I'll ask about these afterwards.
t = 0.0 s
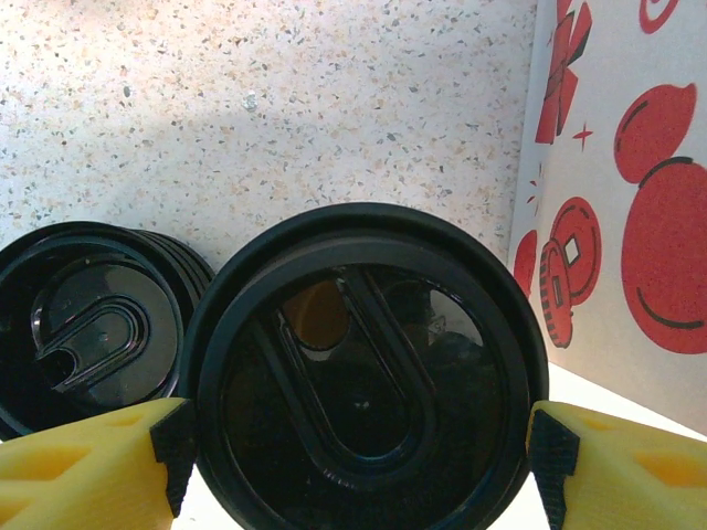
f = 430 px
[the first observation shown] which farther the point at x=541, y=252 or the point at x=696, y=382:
the point at x=541, y=252
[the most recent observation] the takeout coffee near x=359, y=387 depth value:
9.6 cm
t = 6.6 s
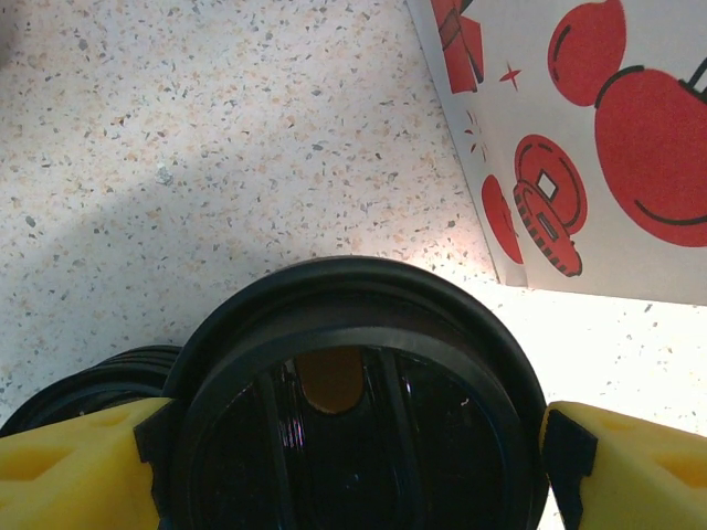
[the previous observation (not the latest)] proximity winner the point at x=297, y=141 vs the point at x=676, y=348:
the point at x=676, y=348
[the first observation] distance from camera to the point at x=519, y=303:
9.6 cm
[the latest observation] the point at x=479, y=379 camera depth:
8.1 cm
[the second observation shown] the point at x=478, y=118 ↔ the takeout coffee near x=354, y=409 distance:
13.6 cm
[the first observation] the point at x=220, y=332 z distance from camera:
9.1 cm
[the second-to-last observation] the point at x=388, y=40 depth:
21.4 cm
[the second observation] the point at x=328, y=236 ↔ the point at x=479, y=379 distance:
13.4 cm
